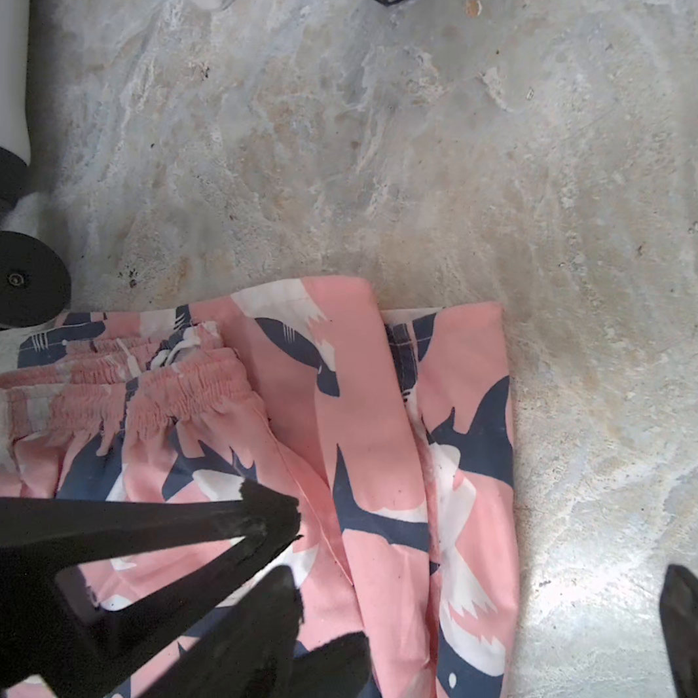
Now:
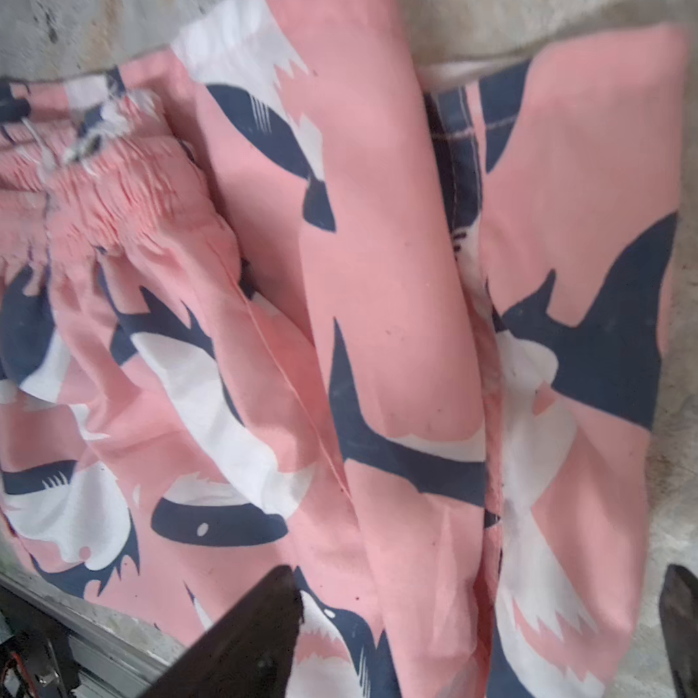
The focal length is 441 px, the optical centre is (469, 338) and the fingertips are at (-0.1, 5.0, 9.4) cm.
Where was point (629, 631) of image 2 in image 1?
[516, 609]
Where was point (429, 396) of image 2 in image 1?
[394, 483]
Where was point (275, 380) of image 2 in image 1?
[294, 490]
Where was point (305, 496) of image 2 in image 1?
[312, 567]
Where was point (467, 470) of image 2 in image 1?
[417, 527]
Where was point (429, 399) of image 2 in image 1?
[394, 485]
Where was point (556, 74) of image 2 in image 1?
[446, 319]
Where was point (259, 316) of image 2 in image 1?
[283, 450]
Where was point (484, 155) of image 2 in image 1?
[416, 353]
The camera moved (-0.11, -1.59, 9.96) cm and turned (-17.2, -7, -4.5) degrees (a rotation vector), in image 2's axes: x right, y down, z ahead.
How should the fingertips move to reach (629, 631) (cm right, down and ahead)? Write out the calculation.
Match in image 1: (516, 609)
Lens distortion: small
Without the rotation = (516, 609) rotated by (17.2, 7, 4.5) degrees = (548, 458)
Parallax in y = 458 - 631 = -173 px
Pixels from centre = 458 - 338 = 120 px
Depth = (focal length · move down - pixels from centre · move ahead) / parallax = (441 · (-1.59) - 120 · 9.96) / (-173) = (-701.19 - 1195.2) / (-173) = -1896.39 / (-173) = 11.0 cm
Right of the camera ≈ 4.0 cm
Down from the camera ≈ 6.8 cm
From the fingertips = (right, down, depth) - fingertips = (4.0, 6.8, 11.0) - (-0.1, 5.0, 9.4) = (4.1, 1.8, 1.6) cm
Between the fingers? no
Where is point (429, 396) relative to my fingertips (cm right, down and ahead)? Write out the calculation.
Match in image 1: (394, 483)
Lens distortion: small, but non-square pixels can throw off triangulation
Depth by eye ≈ 11.0 cm
Right of the camera = (x - centre x) · depth / focal length = (429 - 469) · 11.0 / 441 = -1.0 cm
Down from the camera = (y - centre y) · depth / focal length = (396 - 338) · 11.0 / 441 = 1.4 cm
From the fingertips = (right, down, depth) - fingertips = (-1.0, 1.4, 11.0) - (-0.1, 5.0, 9.4) = (-0.9, -3.6, 1.6) cm
Between the fingers? no
